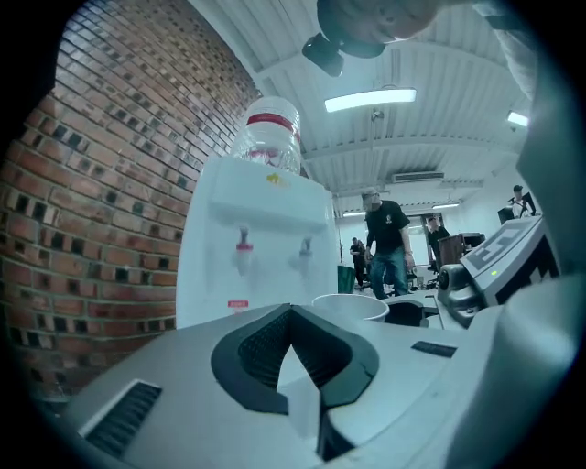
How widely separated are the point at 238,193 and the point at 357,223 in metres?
4.655

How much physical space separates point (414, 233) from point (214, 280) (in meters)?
5.964

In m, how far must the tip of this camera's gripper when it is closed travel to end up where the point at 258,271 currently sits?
0.146

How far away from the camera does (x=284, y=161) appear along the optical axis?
1.202 ft

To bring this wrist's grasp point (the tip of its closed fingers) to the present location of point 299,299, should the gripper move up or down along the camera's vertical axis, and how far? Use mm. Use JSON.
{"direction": "down", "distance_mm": 85}

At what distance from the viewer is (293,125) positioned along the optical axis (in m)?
0.408

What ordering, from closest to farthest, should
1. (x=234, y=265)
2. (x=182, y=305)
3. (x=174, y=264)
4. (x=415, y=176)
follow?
(x=182, y=305)
(x=234, y=265)
(x=174, y=264)
(x=415, y=176)

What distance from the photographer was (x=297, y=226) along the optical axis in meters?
0.280

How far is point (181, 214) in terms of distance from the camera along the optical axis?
498mm

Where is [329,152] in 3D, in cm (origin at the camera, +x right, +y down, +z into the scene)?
(70.4, -154.7, 245.1)

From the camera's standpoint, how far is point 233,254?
22.3 cm

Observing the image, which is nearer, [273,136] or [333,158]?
[273,136]

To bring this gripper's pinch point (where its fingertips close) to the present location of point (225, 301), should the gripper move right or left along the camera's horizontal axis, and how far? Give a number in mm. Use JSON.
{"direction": "left", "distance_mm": 118}

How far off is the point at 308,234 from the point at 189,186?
1.973 ft

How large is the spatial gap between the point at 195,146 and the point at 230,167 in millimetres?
588

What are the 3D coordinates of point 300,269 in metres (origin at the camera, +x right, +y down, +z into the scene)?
(0.015, 0.079, 0.276)

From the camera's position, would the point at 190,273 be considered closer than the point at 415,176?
Yes

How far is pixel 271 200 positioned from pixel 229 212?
78 mm

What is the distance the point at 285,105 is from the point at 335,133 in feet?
7.516

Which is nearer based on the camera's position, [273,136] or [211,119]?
[273,136]

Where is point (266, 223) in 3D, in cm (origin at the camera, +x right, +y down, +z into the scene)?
(-4.9, -1.4, 25.4)

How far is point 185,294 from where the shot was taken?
153mm

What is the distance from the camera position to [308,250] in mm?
239

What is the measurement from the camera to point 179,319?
0.137m

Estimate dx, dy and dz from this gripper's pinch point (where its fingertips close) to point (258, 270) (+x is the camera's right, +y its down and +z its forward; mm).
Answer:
(-70, 17, 127)

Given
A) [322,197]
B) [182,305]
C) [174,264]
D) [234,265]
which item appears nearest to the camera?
[182,305]

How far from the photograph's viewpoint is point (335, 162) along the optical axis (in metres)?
2.826
